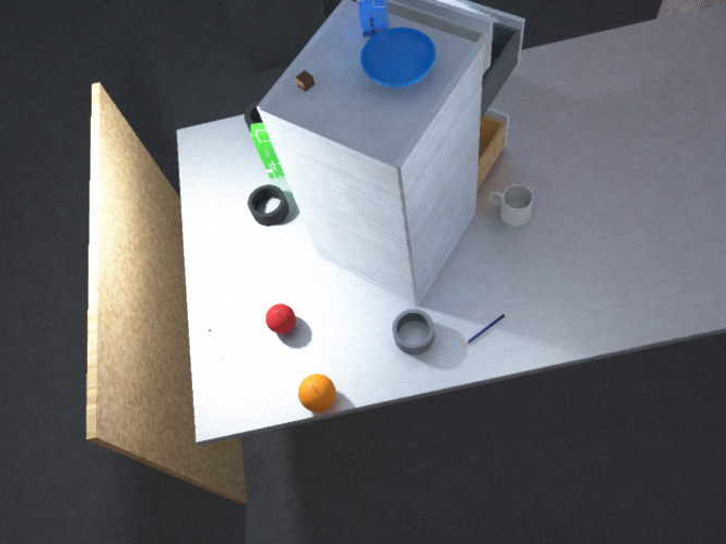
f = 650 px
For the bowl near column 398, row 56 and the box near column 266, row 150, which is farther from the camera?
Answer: The box
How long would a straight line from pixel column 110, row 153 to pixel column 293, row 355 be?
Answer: 0.71 m
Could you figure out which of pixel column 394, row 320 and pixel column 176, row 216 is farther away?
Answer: Pixel column 176, row 216
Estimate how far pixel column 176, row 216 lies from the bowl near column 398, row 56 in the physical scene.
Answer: 1.18 m
